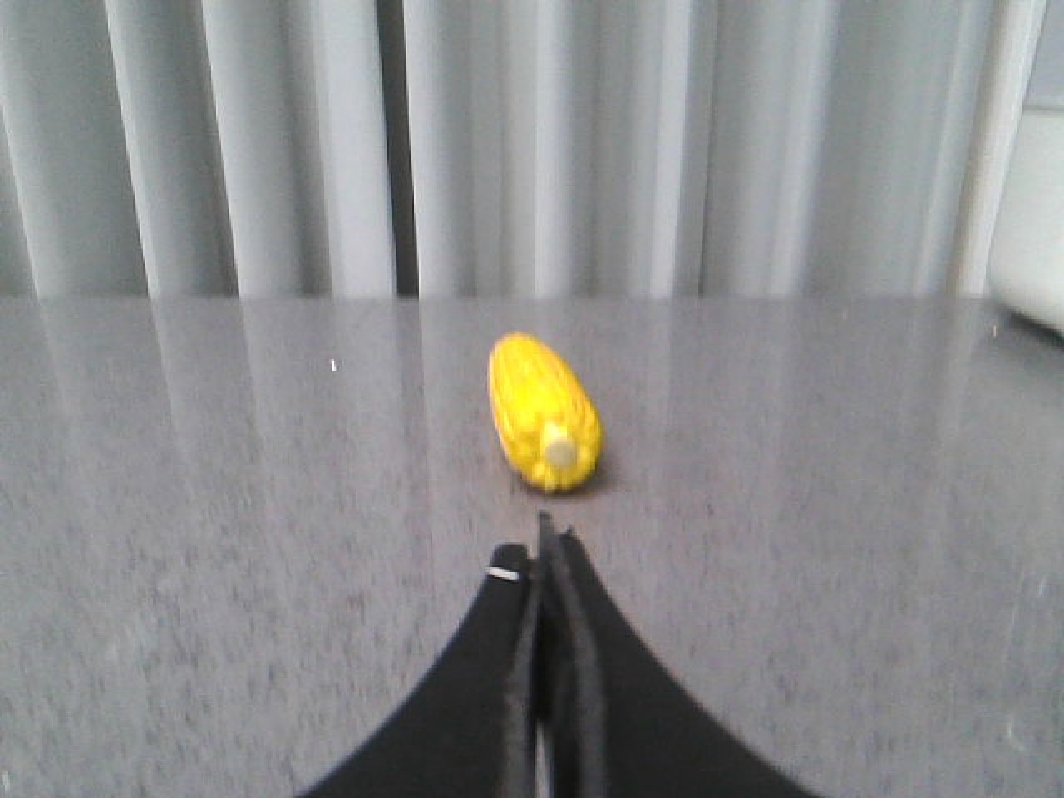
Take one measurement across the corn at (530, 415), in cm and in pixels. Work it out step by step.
Actual size ≈ 4.9 cm
Edges: (496, 428), (587, 395)
Size in the image = sqrt((587 - 496)^2 + (428 - 395)^2) = 97 px
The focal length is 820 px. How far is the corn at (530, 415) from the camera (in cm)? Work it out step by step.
Distance = focal length * actual size / size in the image = 820 * 4.9 / 97 = 41.4 cm
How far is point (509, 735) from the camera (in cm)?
6.9
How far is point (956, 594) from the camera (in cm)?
32.4
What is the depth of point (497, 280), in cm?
80.2
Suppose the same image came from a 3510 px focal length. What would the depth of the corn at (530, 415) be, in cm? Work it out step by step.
Distance = focal length * actual size / size in the image = 3510 * 4.9 / 97 = 177.3 cm
